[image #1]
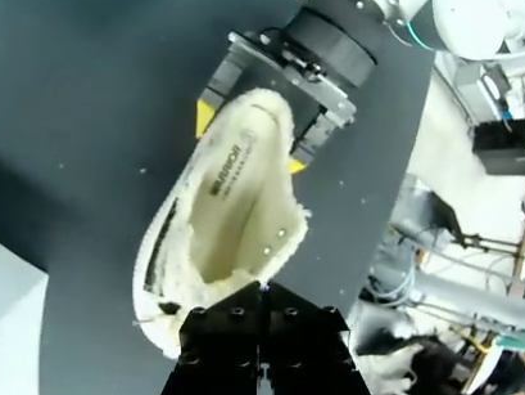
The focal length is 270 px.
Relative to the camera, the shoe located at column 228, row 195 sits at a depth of 25.2 centimetres.
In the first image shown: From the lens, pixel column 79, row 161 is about 21.9 centimetres away.
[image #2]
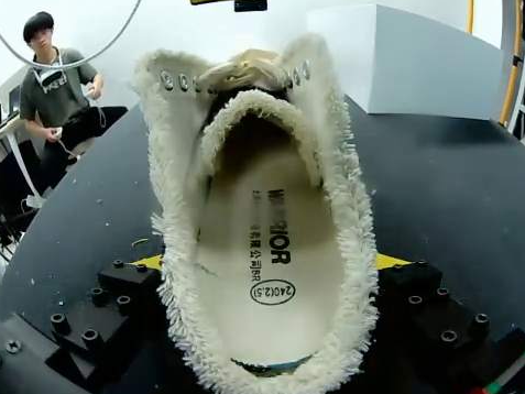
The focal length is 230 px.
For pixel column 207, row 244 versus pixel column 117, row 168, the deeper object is pixel column 117, row 168.
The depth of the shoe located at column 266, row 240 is 10.1 centimetres.
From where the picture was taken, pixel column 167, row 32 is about 111.1 centimetres away.
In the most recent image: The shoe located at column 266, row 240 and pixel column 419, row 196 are 12.5 centimetres apart.
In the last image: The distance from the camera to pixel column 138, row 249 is 12.9 centimetres.
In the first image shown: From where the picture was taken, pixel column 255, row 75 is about 23.2 centimetres away.
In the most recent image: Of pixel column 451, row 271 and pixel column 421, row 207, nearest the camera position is pixel column 451, row 271.
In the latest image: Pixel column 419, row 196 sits 14.5 centimetres from the camera.
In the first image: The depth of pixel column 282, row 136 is 24.2 centimetres.
